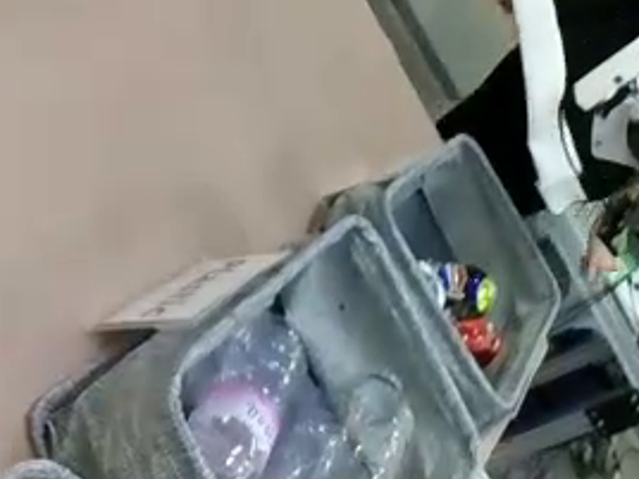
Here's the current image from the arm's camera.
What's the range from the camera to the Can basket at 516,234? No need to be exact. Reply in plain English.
Around 37 inches.
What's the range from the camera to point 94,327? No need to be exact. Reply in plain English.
Around 20 inches.
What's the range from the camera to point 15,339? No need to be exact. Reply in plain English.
Around 19 inches.
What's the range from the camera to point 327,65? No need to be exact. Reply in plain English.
Around 36 inches.
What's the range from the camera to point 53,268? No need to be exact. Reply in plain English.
Around 20 inches.
